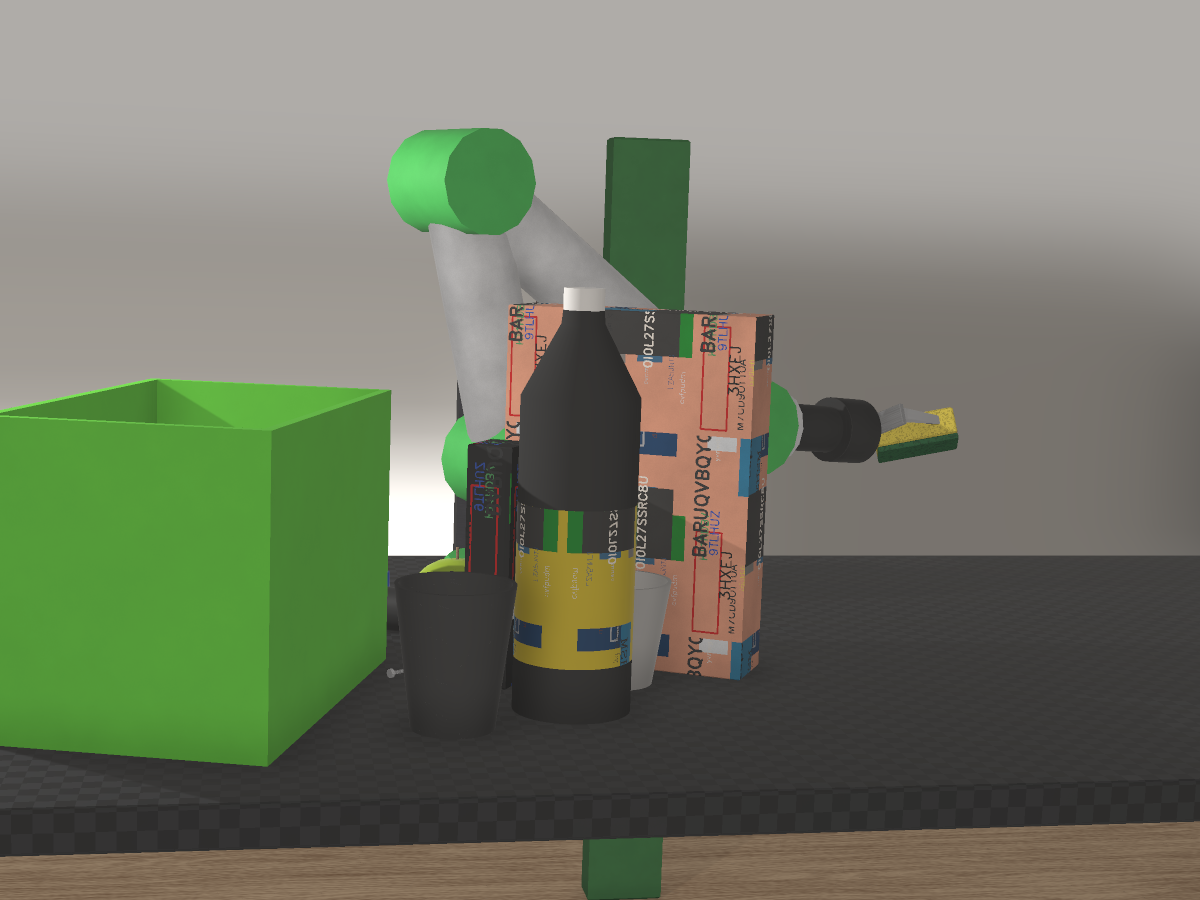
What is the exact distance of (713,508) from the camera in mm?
1427

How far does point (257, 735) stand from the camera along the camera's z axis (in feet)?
3.838

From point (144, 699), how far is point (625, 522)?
354 mm

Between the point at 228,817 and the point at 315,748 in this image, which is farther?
the point at 315,748

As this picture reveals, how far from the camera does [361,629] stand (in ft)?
4.547

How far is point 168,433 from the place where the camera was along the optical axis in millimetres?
1154

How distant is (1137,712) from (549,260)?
667 millimetres

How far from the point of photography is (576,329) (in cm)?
128.5

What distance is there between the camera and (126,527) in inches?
45.88

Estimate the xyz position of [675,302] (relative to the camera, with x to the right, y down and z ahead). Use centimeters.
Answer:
(13.7, -26.7, 326.1)

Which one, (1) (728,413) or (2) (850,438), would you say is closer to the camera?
(1) (728,413)

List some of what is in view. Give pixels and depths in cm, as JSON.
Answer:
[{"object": "bottle", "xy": [576, 524], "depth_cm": 127.6}]

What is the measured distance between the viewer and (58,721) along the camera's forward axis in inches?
46.78

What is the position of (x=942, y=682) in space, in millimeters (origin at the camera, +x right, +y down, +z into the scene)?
(276, 187, 1452)

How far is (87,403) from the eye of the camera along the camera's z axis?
52.20 inches

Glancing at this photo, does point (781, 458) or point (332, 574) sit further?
point (781, 458)

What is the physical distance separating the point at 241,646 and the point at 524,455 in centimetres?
25.2

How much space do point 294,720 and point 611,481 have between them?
0.902 ft
